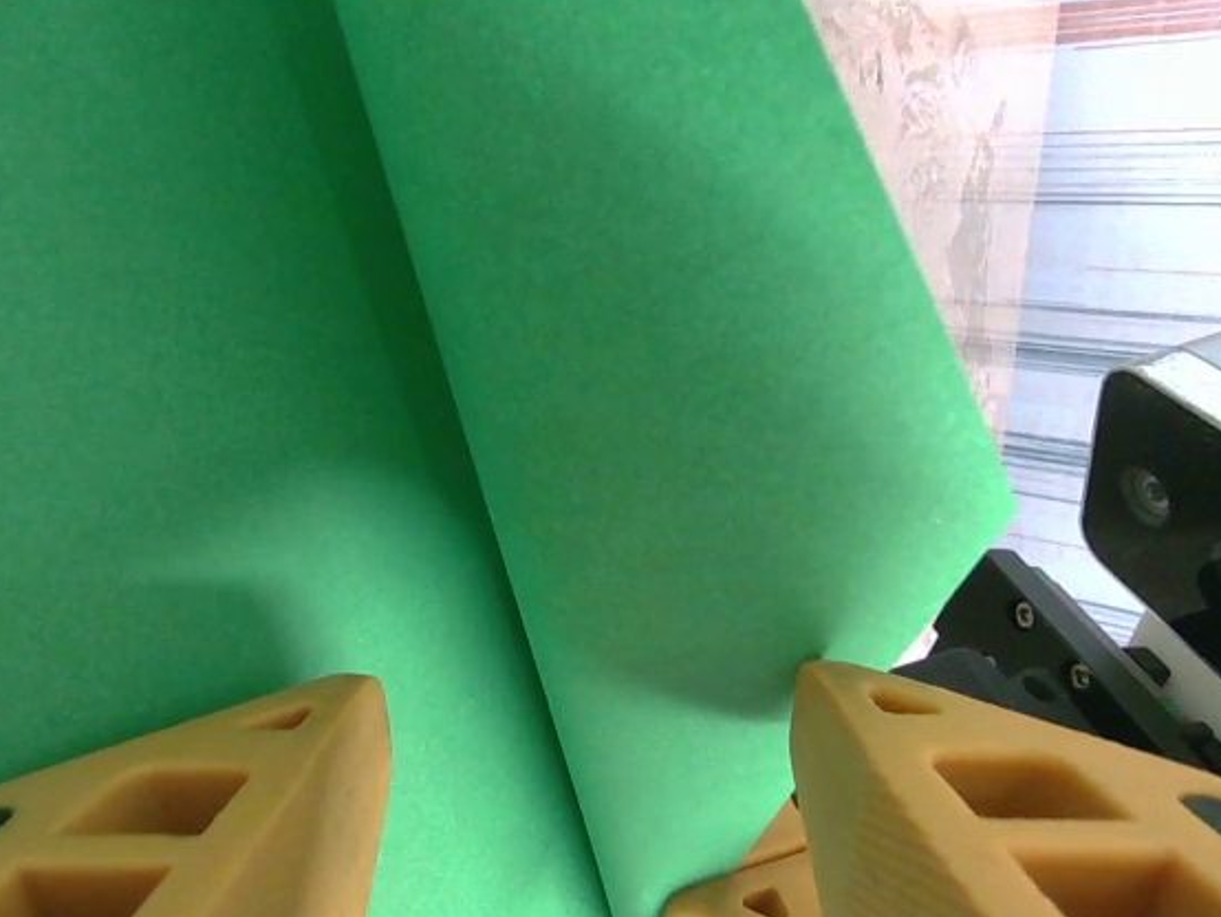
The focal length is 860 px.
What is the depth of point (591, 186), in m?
0.076
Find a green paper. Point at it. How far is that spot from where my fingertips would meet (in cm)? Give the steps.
Where the fingertips would meet: at (582, 702), depth ≈ 9.4 cm
Green paper: at (739, 470), depth ≈ 8.5 cm
Ahead = object depth − fingertip depth = 8.5 − 9.4 = -0.9 cm
Right of the fingertips ≈ 1.5 cm
Down from the fingertips ≈ -2.6 cm
Distance = √(ahead² + right² + down²) = √((-0.9)² + 1.5² + (-2.6)²) = 3.1 cm
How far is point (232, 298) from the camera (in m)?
0.084
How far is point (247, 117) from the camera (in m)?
0.083
